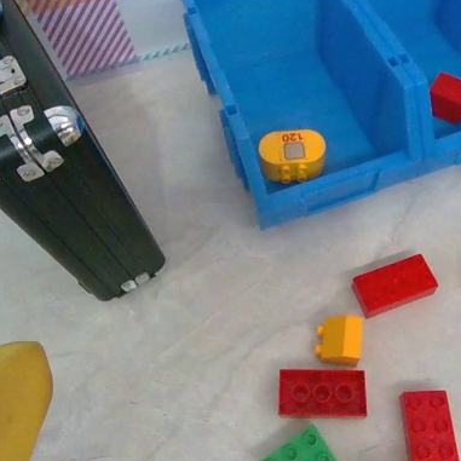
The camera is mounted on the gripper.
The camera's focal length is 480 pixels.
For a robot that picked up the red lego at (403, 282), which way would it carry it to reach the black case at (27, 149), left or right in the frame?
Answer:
left
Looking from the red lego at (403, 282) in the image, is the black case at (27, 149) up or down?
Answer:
up
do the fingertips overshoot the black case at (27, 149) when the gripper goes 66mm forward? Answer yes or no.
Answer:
no
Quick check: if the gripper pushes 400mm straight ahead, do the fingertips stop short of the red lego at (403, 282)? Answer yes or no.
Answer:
no
